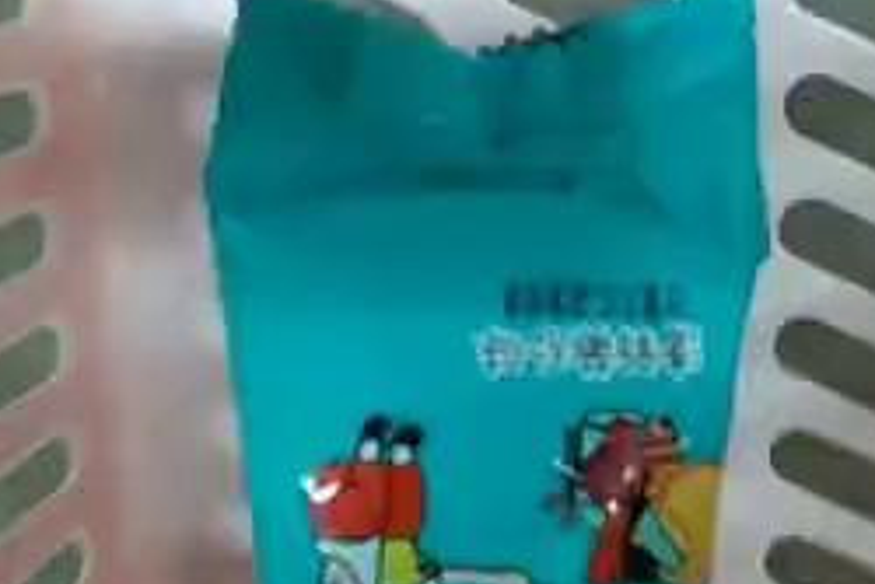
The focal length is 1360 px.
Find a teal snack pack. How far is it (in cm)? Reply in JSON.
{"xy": [491, 253], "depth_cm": 10.4}
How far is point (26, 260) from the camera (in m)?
0.185
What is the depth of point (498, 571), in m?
0.108
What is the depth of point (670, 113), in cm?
11.3
